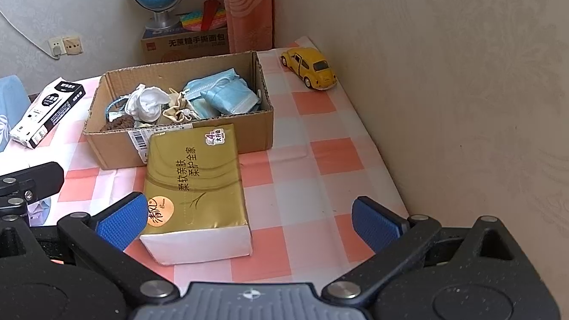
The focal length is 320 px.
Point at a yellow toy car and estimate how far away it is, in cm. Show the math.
Pixel: (311, 68)
Edges: (300, 78), (322, 54)
Span in the image = √((322 − 300)² + (78 − 54)²) = 33 px
Real span ≈ 5.3 cm
Distance from the camera = focal length × real span / span in the image = 320 × 5.3 / 33 = 51.4 cm
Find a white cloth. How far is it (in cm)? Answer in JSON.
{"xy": [147, 100], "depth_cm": 36.1}
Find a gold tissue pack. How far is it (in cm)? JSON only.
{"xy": [194, 185], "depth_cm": 28.3}
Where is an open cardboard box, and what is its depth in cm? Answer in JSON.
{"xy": [113, 151], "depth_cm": 35.5}
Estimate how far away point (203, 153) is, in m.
0.313
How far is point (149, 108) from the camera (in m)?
0.374
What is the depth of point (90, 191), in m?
0.356
